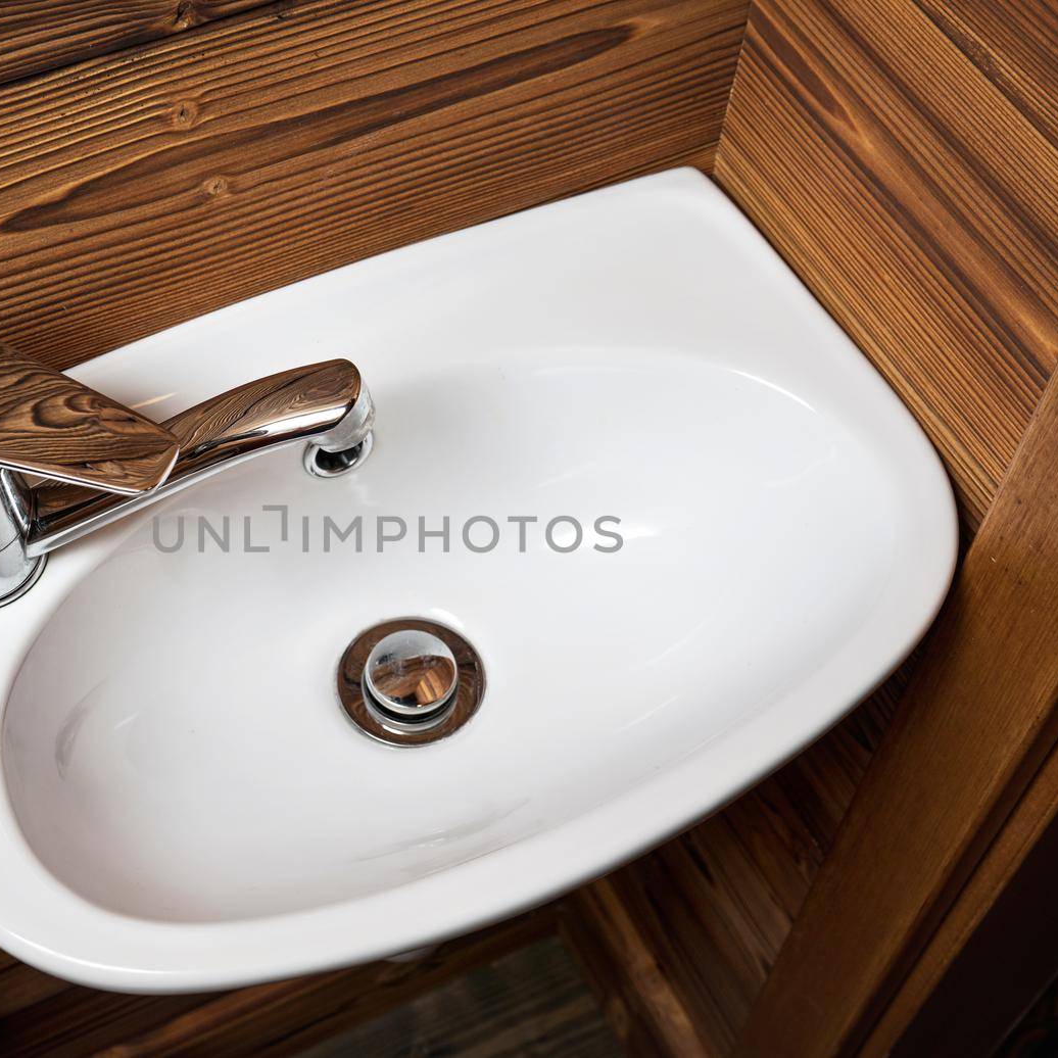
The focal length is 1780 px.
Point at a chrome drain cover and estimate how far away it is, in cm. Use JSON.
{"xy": [411, 681], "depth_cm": 72.6}
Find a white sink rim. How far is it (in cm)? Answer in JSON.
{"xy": [358, 929], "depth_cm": 59.2}
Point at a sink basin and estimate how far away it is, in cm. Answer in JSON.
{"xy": [579, 627], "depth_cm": 74.3}
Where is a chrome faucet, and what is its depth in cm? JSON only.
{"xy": [56, 447], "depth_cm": 61.1}
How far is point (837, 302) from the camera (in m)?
0.743
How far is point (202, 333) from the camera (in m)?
0.740
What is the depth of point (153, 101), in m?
0.674
